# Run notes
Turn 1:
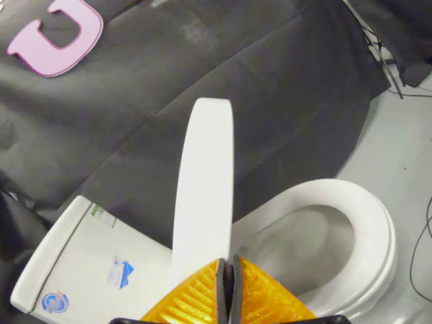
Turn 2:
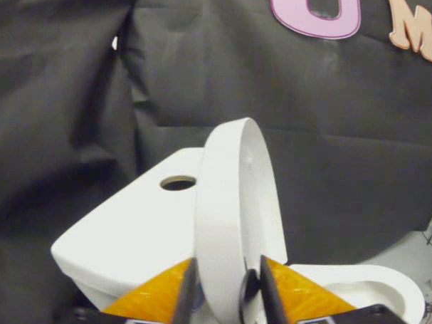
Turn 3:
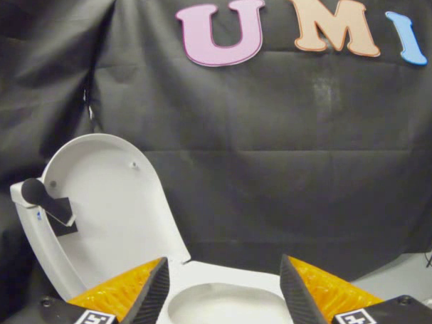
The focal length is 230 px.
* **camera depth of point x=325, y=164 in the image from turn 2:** 63 cm
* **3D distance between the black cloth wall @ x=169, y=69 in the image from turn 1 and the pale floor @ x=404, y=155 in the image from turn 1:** 88 cm
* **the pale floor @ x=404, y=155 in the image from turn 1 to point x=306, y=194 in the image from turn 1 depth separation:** 26 cm
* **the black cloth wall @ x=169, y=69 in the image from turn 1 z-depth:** 60 cm
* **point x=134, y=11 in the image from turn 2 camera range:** 45 cm
